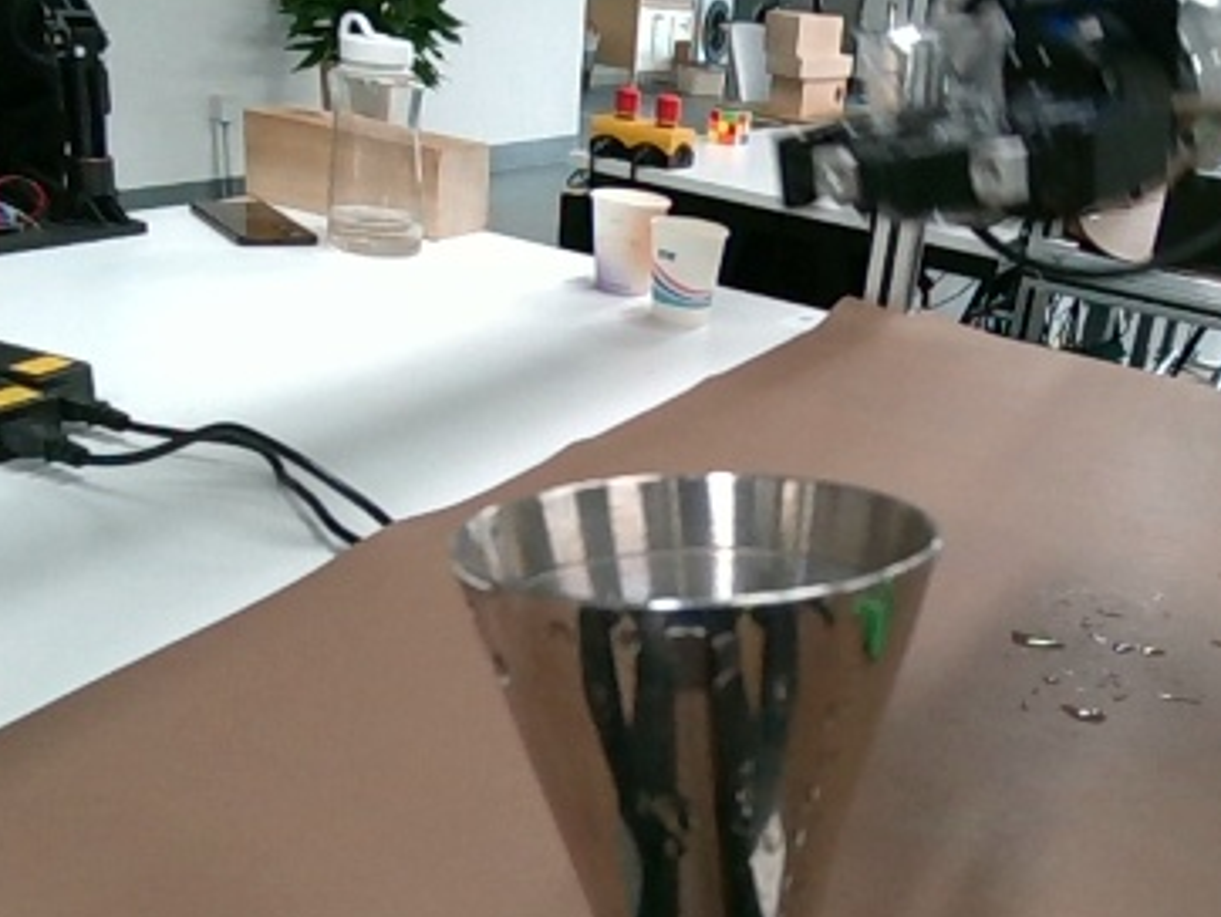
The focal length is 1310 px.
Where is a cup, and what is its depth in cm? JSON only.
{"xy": [625, 214], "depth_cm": 120.3}
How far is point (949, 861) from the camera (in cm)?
49.1
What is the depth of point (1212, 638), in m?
0.704
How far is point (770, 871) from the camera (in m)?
0.125
